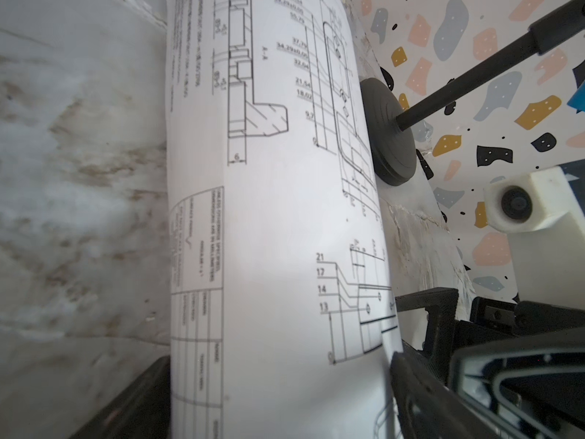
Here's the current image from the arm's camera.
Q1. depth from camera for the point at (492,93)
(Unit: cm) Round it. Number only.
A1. 34

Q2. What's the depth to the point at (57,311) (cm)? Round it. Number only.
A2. 8

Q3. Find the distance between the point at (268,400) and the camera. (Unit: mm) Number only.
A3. 65

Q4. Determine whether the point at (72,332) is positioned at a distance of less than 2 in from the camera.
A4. Nope

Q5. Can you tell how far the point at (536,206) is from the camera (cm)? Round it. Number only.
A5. 14

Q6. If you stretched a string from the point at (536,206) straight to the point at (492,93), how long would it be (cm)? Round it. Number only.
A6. 29

